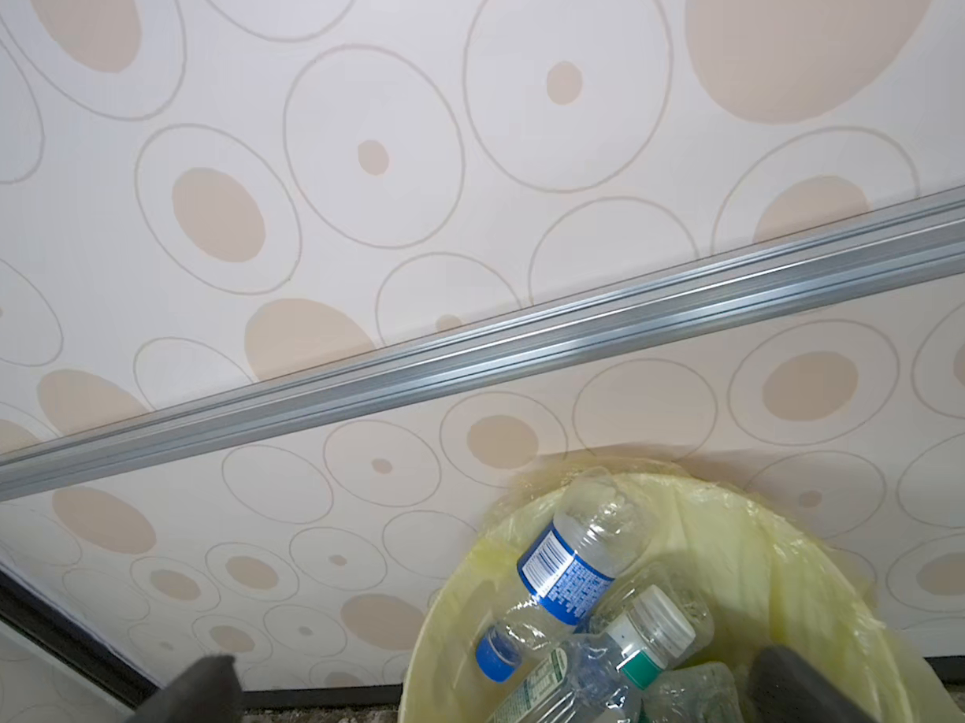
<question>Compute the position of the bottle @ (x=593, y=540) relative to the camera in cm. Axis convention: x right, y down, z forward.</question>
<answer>(6.7, 10.5, 35.9)</answer>
